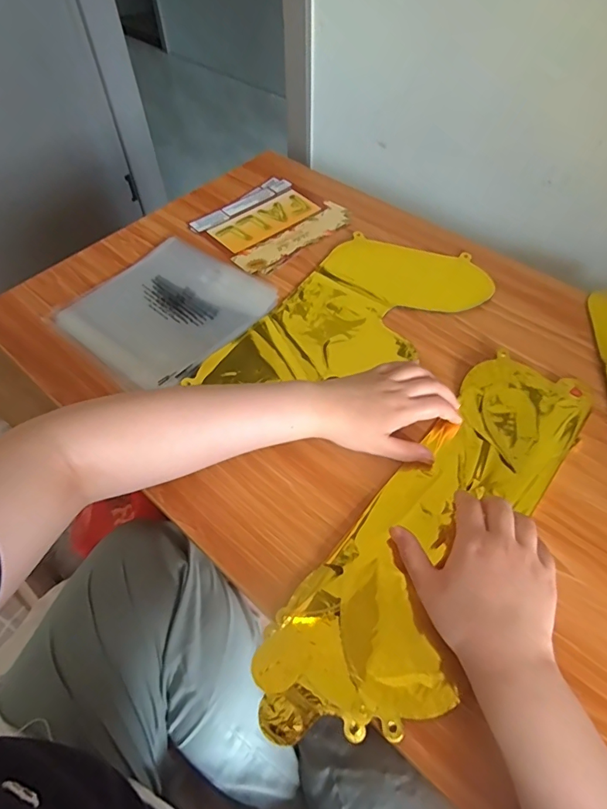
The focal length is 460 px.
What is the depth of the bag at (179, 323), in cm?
59.3
